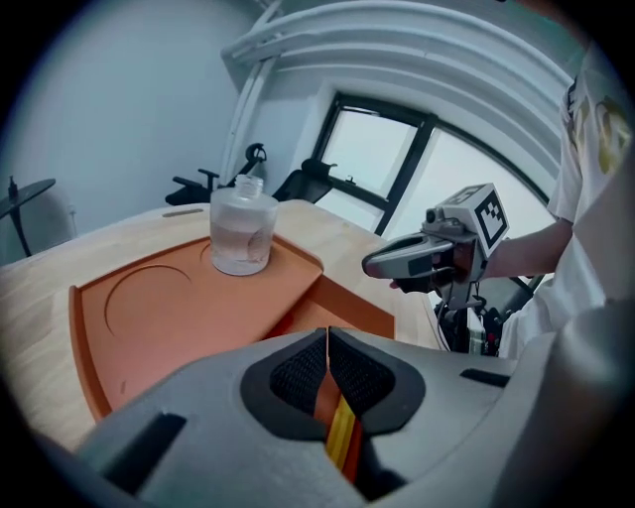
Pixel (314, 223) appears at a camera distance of 583 millimetres.
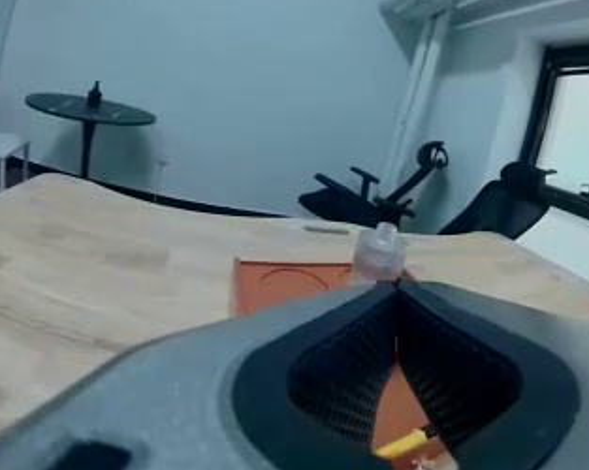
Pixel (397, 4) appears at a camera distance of 1572 millimetres.
